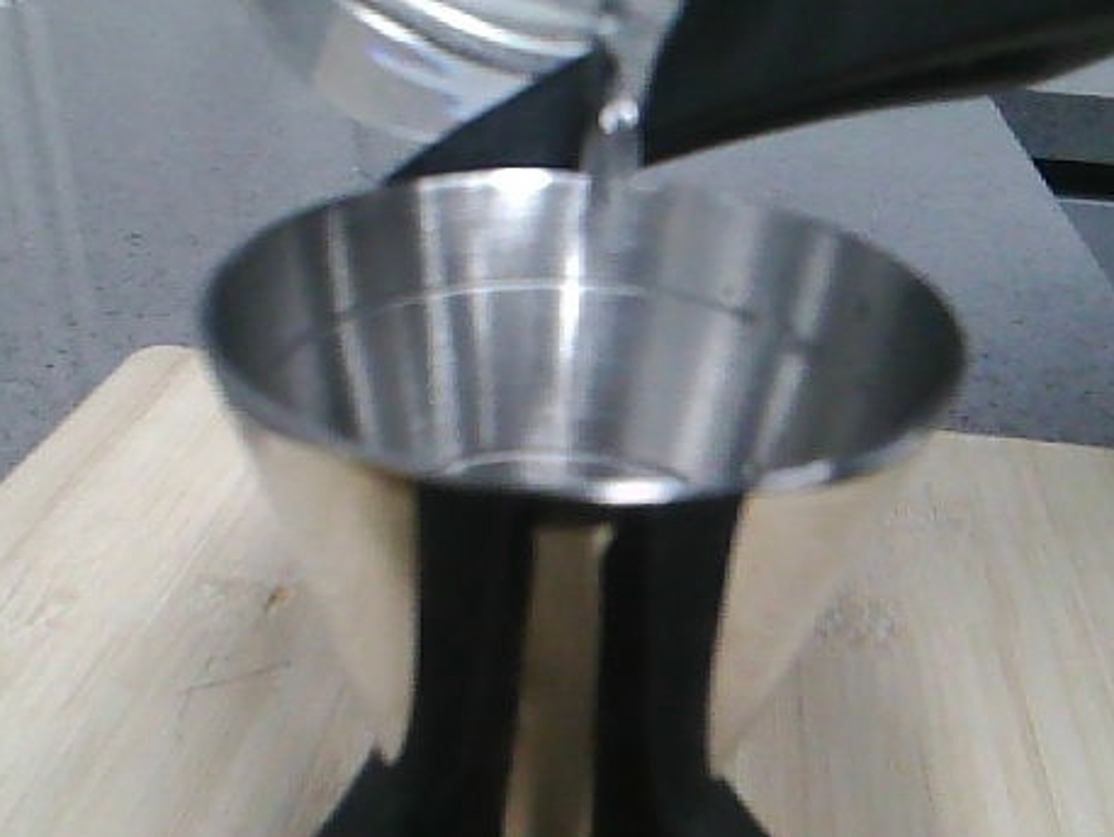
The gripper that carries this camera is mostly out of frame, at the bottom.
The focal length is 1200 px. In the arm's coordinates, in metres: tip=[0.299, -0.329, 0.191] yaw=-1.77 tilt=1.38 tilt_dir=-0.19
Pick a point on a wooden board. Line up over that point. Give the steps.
Wooden board: at (1034, 753)
Where the gripper would land: (537, 812)
Error right in the image ≈ 0.090 m
Error up in the image ≈ 0.076 m
Image right, in the arm's axes = (cos(yaw), sin(yaw)) = (cos(-1.77), sin(-1.77)) = (-0.198, -0.980)
Image up, in the arm's axes = (-sin(yaw), cos(yaw)) = (0.980, -0.198)
Move = error right × image right + error up × image up = 0.090 × (-0.198, -0.980) + 0.076 × (0.980, -0.198) = (0.057, -0.103) m
Target = tip + move = (0.299, -0.329) + (0.057, -0.103) = (0.356, -0.432) m
Distance to move = √(0.057² + (-0.103)²) = 0.118 m
Lined up before the move (within 0.02 m)? 0.118 ≥ 0.02, so no
